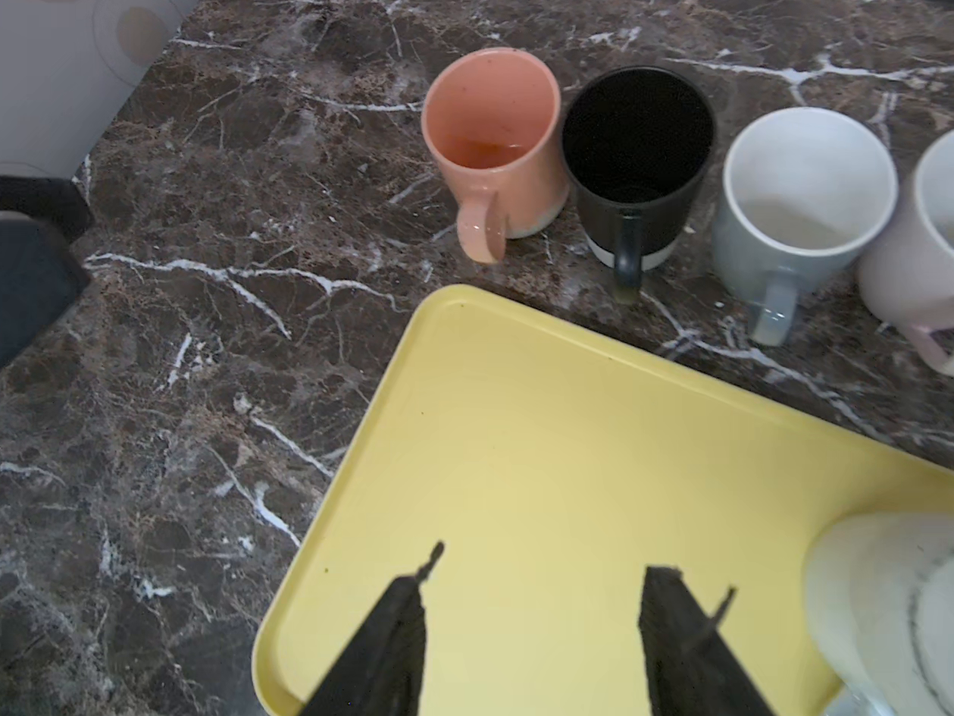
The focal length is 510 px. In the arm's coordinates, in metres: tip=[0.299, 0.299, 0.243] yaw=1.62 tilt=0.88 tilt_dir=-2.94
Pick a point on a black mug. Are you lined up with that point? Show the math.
Black mug: at (639, 127)
Going straight down, the gripper lands at: (600, 553)
Gap right in the image ≈ 0.043 m
Gap up in the image ≈ 0.238 m
Image right, in the arm's axes = (cos(yaw), sin(yaw)) = (cos(1.62), sin(1.62)) = (-0.049, 0.999)
Image up, in the arm's axes = (-sin(yaw), cos(yaw)) = (-0.999, -0.049)
Move = gap right * image right + gap up * image up = 0.043 * (-0.049, 0.999) + 0.238 * (-0.999, -0.049) = (-0.240, 0.031) m
Goal = tip + move = (0.299, 0.299) + (-0.240, 0.031) = (0.059, 0.330) m
Distance to move = sqrt((-0.240)^2 + 0.031^2) = 0.242 m
Lined up (within 0.02 m)? 0.242 >= 0.02, so no
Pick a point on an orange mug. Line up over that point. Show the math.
Orange mug: at (492, 102)
Going straight down, the gripper lands at: (600, 553)
Gap right in the image ≈ -0.056 m
Gap up in the image ≈ 0.277 m
Image right, in the arm's axes = (cos(yaw), sin(yaw)) = (cos(1.62), sin(1.62)) = (-0.049, 0.999)
Image up, in the arm's axes = (-sin(yaw), cos(yaw)) = (-0.999, -0.049)
Move = gap right * image right + gap up * image up = -0.056 * (-0.049, 0.999) + 0.277 * (-0.999, -0.049) = (-0.274, -0.070) m
Goal = tip + move = (0.299, 0.299) + (-0.274, -0.070) = (0.025, 0.229) m
Distance to move = sqrt((-0.274)^2 + (-0.070)^2) = 0.283 m
Lined up to begin with (within 0.02 m)? 0.283 >= 0.02, so no
